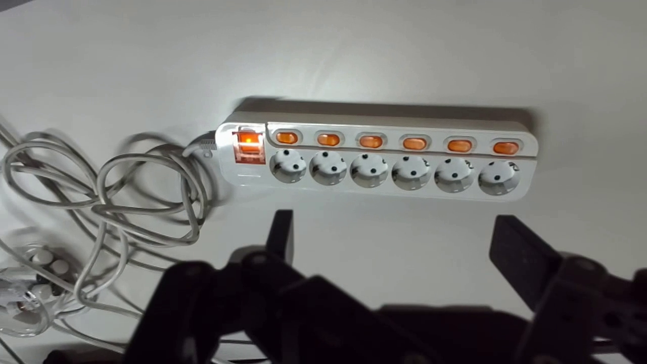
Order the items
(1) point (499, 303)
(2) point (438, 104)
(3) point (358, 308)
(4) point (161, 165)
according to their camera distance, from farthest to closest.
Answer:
(1) point (499, 303)
(4) point (161, 165)
(2) point (438, 104)
(3) point (358, 308)

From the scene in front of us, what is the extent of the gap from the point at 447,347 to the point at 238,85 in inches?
14.06

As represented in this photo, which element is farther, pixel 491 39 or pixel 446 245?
pixel 446 245

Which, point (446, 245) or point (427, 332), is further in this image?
point (446, 245)

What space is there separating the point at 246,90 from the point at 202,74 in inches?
1.93

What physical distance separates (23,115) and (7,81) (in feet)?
0.131

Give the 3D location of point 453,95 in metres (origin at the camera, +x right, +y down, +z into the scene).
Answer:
(0.126, -0.087, 0.368)

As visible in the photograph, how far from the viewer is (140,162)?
1.462ft

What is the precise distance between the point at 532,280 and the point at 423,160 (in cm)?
24.6

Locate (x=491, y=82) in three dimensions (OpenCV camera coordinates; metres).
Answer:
(0.159, -0.098, 0.357)

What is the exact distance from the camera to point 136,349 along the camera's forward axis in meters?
0.080

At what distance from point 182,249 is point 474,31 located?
0.440 m

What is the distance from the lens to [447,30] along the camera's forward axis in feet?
1.116

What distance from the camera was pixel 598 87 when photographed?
0.349m

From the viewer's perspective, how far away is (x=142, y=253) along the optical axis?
20.52 inches

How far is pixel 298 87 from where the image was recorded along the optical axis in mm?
382

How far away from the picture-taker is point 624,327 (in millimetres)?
114

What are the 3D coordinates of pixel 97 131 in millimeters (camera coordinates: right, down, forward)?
(-270, -62, 439)

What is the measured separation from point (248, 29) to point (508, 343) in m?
0.353

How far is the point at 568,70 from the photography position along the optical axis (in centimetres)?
34.5

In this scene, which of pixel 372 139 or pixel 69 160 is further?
pixel 69 160

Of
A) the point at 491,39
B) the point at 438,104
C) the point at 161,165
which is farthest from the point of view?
the point at 161,165

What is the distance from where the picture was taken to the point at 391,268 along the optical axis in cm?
48.3
